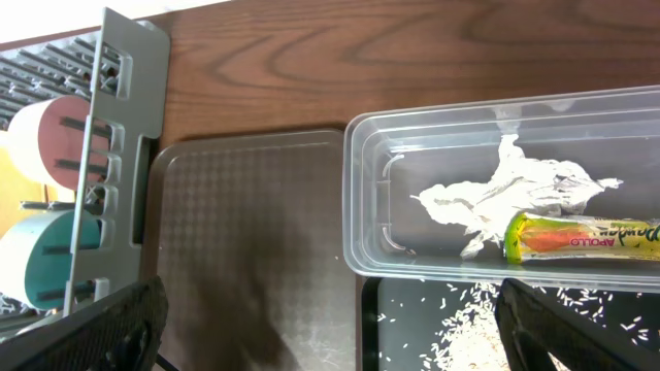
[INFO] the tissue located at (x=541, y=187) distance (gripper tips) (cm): 28
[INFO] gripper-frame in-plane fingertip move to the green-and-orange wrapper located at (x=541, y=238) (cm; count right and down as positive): (18, 9)
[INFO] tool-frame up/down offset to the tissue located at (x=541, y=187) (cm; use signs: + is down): 5
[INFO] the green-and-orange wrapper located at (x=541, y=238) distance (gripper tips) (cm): 27
